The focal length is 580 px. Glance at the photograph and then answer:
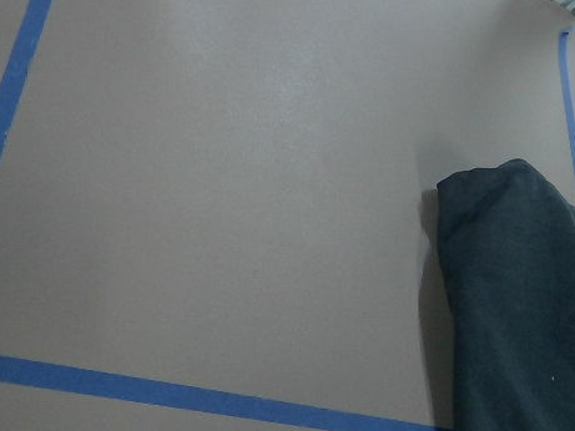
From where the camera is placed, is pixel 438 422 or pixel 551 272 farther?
pixel 551 272

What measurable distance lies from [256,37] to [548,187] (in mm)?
209

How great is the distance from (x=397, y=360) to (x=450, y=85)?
207 millimetres

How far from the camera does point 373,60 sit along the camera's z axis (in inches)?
15.35

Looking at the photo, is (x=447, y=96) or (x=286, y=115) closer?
(x=286, y=115)

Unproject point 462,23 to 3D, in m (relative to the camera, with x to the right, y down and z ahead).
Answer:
(0.134, -0.148, 0.452)

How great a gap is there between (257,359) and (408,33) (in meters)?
0.262

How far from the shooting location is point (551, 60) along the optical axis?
49.5 centimetres

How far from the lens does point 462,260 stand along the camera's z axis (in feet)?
1.183

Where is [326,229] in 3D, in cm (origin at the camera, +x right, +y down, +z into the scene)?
(2.1, 0.8, 32.5)

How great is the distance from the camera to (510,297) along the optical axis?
1.188 feet

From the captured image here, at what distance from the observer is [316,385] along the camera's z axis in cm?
29.1

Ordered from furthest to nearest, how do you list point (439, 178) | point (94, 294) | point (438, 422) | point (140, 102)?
point (439, 178) > point (438, 422) > point (140, 102) > point (94, 294)

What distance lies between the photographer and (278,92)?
0.341 m

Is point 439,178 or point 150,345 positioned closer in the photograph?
point 150,345

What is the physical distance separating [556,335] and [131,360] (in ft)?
0.848

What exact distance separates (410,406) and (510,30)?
0.323 meters

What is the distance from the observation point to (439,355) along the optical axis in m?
0.338

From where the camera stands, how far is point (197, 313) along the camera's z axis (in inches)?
10.73

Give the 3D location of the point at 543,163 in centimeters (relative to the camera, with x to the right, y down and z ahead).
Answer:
(19.0, -3.9, 44.5)

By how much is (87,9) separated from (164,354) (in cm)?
18.1

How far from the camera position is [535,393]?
346 millimetres

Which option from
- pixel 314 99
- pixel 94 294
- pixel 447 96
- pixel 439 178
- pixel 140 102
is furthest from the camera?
pixel 447 96
